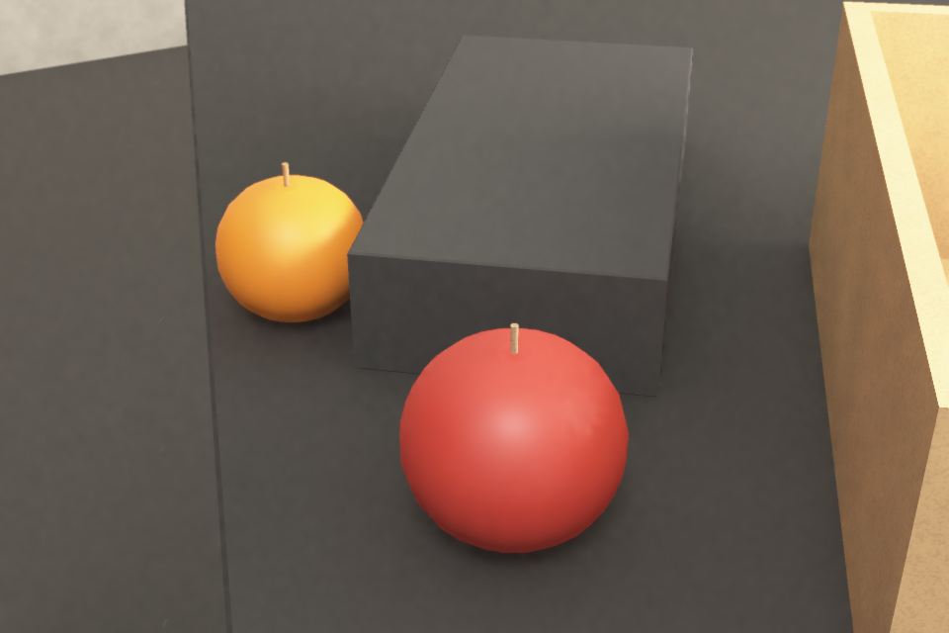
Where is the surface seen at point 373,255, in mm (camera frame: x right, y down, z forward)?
(-40, -24, 523)

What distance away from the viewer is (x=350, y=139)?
746 mm

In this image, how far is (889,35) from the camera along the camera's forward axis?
0.570m

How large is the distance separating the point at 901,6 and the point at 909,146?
6.3 centimetres

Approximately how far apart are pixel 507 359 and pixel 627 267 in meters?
0.100

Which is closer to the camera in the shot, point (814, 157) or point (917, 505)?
point (917, 505)

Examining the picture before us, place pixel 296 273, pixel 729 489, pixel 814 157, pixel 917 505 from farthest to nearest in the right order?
pixel 814 157 > pixel 296 273 > pixel 729 489 > pixel 917 505

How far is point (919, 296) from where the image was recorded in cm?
36.9

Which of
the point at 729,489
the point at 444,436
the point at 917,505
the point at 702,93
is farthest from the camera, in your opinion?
the point at 702,93

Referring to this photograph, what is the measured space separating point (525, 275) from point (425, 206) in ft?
0.214

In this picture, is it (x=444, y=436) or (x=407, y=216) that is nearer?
(x=444, y=436)

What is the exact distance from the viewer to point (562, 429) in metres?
0.419

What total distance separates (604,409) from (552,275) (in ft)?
0.311

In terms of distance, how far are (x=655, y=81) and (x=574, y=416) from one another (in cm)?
29.5

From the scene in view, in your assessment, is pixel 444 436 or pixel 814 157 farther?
pixel 814 157

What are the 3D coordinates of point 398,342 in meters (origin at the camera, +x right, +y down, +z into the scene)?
(-0.031, 0.011, 0.542)

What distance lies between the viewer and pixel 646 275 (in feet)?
1.663

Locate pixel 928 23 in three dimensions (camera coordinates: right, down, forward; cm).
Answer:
(19.3, -12.4, 56.5)

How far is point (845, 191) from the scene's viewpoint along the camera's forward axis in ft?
1.716

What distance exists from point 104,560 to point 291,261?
1.210 m

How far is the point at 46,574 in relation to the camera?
64.08 inches

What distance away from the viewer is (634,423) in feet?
1.706

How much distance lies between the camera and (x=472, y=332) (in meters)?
0.534
